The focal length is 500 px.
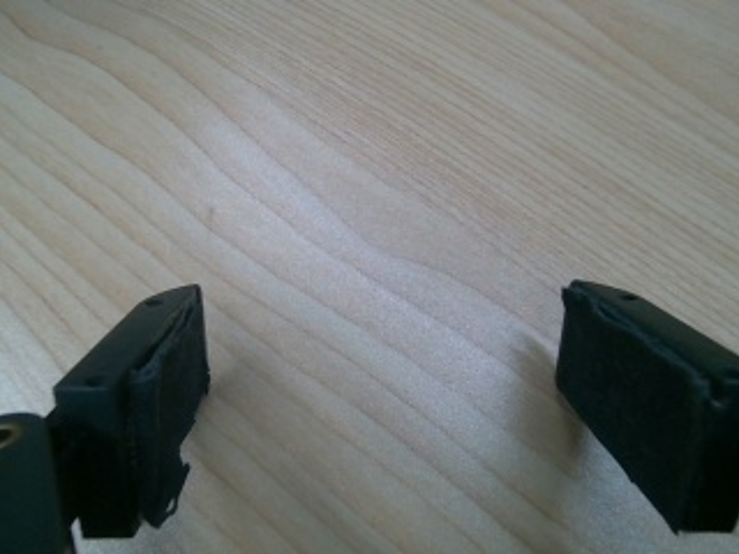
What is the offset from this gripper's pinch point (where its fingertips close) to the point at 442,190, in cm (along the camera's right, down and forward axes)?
(1.7, -3.1, 1.7)

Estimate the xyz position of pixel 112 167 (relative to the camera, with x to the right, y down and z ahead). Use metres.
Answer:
(-0.068, -0.029, 0.127)

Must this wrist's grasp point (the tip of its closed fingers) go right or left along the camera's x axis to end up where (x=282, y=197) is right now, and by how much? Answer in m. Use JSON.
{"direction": "left", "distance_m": 0.024}

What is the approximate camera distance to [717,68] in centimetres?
15.6

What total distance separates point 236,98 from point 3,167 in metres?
0.064

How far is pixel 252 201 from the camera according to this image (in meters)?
0.125

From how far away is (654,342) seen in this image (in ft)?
0.240

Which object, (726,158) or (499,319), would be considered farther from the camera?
(726,158)

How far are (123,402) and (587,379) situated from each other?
2.83 inches

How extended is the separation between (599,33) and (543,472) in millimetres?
135

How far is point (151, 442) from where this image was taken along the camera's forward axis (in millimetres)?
62

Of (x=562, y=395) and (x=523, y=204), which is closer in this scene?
(x=562, y=395)

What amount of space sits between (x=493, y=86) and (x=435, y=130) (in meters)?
0.025

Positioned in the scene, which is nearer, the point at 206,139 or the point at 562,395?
the point at 562,395

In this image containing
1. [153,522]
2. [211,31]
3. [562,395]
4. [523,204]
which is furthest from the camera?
[211,31]

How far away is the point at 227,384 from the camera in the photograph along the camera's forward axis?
0.103 metres

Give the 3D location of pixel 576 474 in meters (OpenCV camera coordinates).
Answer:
(0.040, 0.038, 0.100)

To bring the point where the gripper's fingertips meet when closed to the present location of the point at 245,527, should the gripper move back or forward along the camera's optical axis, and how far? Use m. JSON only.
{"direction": "back", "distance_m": 0.022}

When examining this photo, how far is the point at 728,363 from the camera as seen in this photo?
2.62 inches

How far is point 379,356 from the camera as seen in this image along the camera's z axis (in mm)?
108

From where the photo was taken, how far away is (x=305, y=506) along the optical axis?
0.094m

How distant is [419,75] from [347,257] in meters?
0.065

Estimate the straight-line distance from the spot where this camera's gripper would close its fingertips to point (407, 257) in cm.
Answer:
1.7

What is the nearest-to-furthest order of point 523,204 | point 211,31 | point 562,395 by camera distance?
1. point 562,395
2. point 523,204
3. point 211,31

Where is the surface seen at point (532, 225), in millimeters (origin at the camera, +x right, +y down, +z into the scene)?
(40, -13, 126)

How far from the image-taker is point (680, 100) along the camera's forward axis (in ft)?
0.489

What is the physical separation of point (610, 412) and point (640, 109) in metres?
0.103
